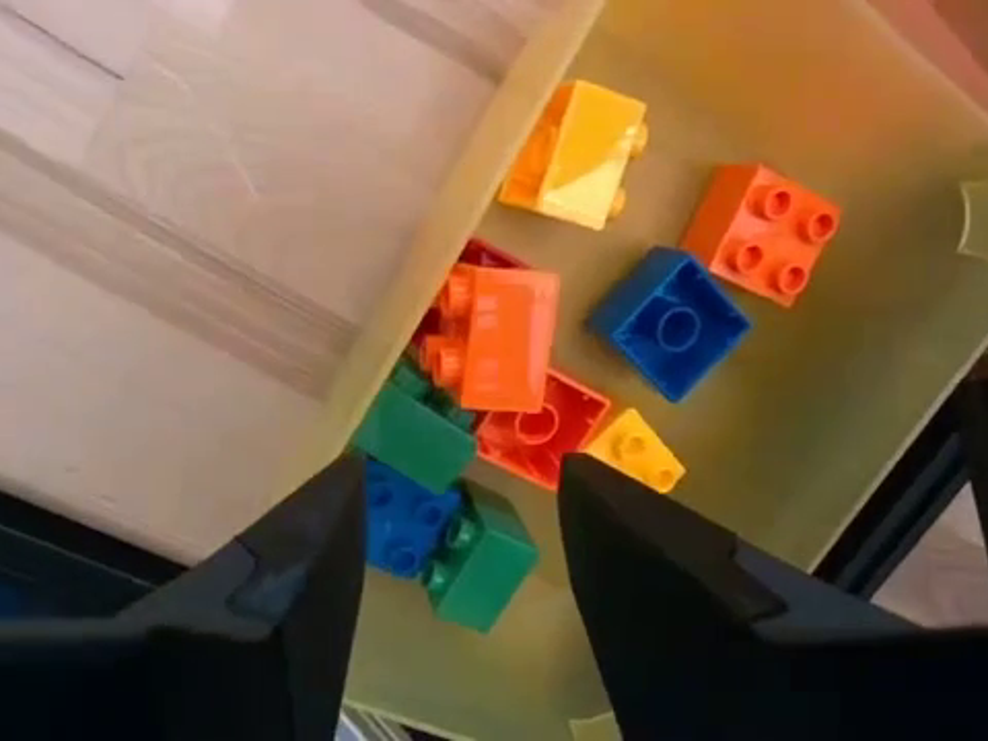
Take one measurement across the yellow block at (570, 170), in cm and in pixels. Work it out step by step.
Real span ≈ 3.1 cm
Endpoints: (553, 217), (603, 88)
Span in pixels = sqrt((603 - 553)^2 + (217 - 88)^2) = 138 px
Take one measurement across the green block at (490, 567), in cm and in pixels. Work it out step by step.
Real span ≈ 2.4 cm
Endpoints: (445, 546), (521, 581)
Span in pixels = sqrt((521 - 445)^2 + (581 - 546)^2) = 84 px
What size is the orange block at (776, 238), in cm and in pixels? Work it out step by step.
Real span ≈ 3.5 cm
Endpoints: (703, 202), (817, 259)
Span in pixels = sqrt((817 - 703)^2 + (259 - 202)^2) = 127 px
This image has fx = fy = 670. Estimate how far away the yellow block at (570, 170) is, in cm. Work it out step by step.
Distance from the camera = focal length * real span / span in pixels = 670 * 3.1 / 138 = 15.1 cm
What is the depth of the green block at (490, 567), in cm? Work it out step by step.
Distance from the camera = focal length * real span / span in pixels = 670 * 2.4 / 84 = 19.1 cm
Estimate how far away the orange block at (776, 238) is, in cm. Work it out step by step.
Distance from the camera = focal length * real span / span in pixels = 670 * 3.5 / 127 = 18.5 cm
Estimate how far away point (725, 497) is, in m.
0.213
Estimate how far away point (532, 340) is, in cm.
16.8
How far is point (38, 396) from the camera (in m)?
0.189
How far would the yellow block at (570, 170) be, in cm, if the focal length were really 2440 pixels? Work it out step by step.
Distance from the camera = focal length * real span / span in pixels = 2440 * 3.1 / 138 = 54.8 cm
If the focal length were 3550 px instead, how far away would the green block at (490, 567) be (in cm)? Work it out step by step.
Distance from the camera = focal length * real span / span in pixels = 3550 * 2.4 / 84 = 101.4 cm
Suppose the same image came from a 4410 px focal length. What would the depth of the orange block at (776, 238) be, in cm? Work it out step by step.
Distance from the camera = focal length * real span / span in pixels = 4410 * 3.5 / 127 = 121.5 cm
